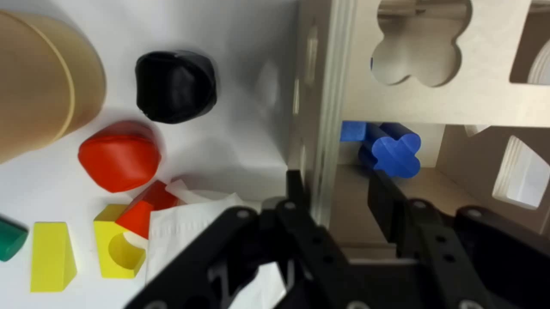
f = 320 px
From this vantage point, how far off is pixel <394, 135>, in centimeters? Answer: roughly 24.6 cm
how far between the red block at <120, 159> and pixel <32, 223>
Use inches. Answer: roughly 5.6 in
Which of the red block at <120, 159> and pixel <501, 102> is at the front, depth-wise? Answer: pixel <501, 102>
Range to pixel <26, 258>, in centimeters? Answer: roughly 30.6 cm
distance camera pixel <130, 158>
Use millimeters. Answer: roughly 233 mm
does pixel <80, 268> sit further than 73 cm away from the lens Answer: no
